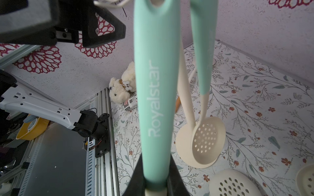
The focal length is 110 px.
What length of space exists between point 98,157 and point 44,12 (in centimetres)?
53.0

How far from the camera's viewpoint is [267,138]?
12.60 inches

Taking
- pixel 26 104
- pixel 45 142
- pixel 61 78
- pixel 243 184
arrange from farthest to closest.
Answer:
pixel 45 142 > pixel 61 78 > pixel 26 104 > pixel 243 184

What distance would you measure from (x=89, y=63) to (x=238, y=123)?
2.454 feet

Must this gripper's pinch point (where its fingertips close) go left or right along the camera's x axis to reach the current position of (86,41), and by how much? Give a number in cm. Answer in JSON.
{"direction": "left", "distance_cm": 10.4}

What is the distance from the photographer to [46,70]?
57.0cm

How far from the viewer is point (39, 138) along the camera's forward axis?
2.308 feet

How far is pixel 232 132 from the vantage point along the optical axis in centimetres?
36.0

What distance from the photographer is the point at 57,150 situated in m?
0.591

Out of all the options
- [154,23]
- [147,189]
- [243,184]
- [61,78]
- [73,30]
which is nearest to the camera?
[154,23]

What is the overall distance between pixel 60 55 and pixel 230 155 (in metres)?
0.821

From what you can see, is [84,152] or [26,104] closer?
[26,104]

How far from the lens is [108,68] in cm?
68.5

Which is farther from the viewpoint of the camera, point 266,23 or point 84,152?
point 84,152

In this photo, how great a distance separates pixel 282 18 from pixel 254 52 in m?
0.150

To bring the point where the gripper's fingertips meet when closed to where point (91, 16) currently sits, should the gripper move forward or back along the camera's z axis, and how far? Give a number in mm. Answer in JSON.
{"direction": "forward", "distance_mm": 56}

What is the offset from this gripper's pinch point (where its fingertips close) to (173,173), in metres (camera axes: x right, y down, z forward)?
(0.011, -0.005, -0.026)

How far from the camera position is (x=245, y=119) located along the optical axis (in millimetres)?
368

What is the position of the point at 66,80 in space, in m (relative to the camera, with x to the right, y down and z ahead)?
(-0.519, -0.083, 0.636)

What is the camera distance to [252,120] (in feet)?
1.178

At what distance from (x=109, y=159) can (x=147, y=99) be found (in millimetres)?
512

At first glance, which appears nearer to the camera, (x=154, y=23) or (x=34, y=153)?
(x=154, y=23)

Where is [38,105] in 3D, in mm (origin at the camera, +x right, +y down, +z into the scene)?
(-363, 28, 338)

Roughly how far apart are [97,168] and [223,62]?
0.721 meters

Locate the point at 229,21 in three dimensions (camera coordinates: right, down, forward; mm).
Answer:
(368, -343, 543)

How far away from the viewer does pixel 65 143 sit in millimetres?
597

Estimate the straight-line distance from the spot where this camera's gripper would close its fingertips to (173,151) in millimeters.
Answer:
331
